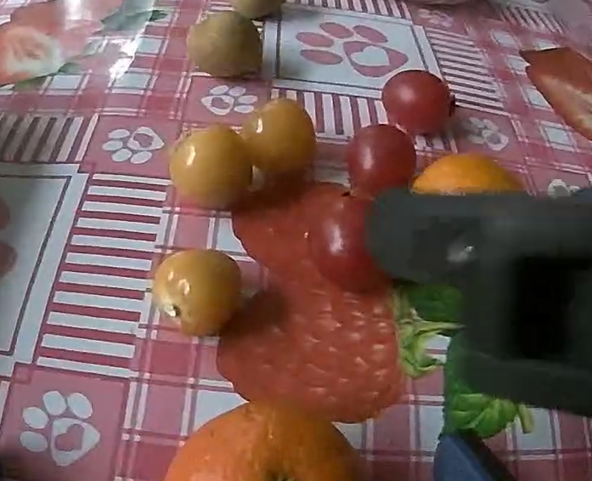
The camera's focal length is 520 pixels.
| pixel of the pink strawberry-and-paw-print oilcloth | (x=362, y=57) |
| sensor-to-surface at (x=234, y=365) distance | 12.3 centimeters. |
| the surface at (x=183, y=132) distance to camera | 17.1 centimeters. |
